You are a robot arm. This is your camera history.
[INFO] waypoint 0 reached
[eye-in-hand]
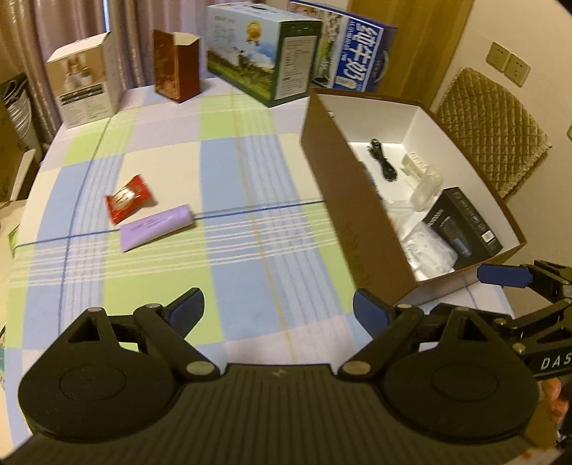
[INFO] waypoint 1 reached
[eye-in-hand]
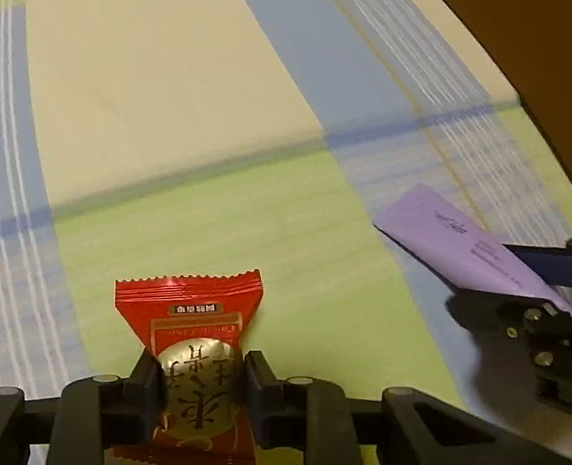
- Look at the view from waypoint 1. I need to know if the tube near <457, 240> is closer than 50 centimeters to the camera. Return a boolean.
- true
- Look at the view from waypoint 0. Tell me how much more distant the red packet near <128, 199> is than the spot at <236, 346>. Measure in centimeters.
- 6.1 centimeters
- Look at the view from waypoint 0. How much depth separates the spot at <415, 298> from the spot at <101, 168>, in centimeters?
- 13.6 centimeters
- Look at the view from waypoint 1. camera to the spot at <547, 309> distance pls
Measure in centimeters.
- 16.4 centimeters
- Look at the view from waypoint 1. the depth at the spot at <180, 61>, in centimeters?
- 23.8 centimeters
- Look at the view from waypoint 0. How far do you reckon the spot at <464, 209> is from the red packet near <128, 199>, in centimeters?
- 47.5 centimeters
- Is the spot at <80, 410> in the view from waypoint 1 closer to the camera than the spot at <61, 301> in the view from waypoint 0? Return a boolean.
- true
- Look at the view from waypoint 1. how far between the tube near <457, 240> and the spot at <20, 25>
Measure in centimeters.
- 27.6 centimeters
